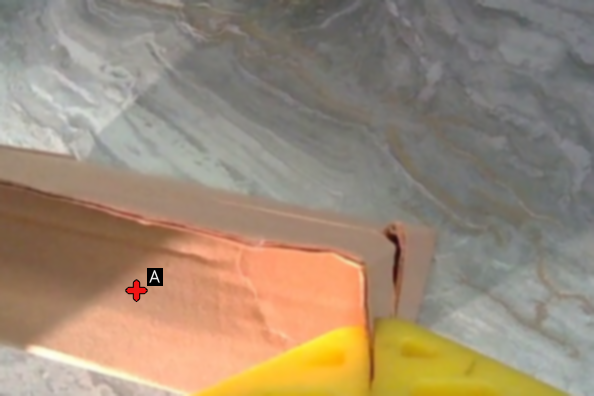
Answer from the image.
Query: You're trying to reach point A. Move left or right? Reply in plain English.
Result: Left.
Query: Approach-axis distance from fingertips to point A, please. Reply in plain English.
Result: 2.0 cm ahead.
